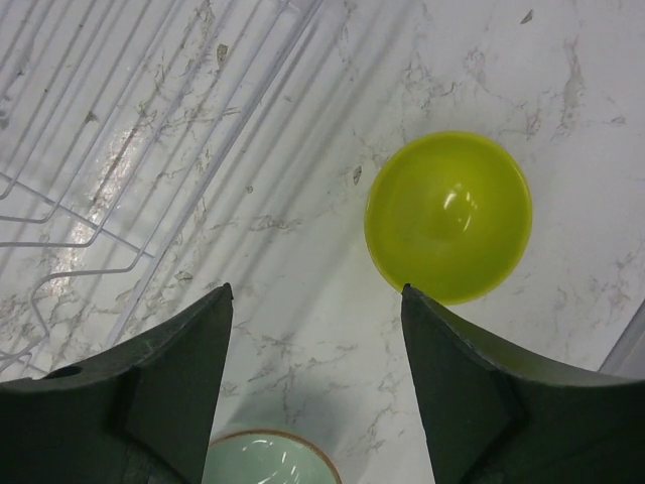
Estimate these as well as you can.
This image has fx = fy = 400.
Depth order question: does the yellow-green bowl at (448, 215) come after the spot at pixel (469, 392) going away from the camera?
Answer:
Yes.
